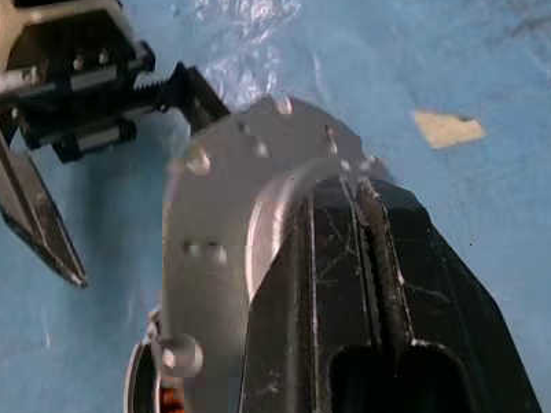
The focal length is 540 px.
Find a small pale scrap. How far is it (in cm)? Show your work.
Location: (445, 129)
Edges: (421, 129), (484, 129)
Apparent size = 484 - 421 = 63 px
Real size ≈ 2.8 cm
Distance = focal length * real size / apparent size = 540 * 2.8 / 63 = 24.0 cm
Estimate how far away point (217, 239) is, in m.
0.096
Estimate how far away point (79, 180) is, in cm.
27.1
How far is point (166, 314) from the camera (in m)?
0.089
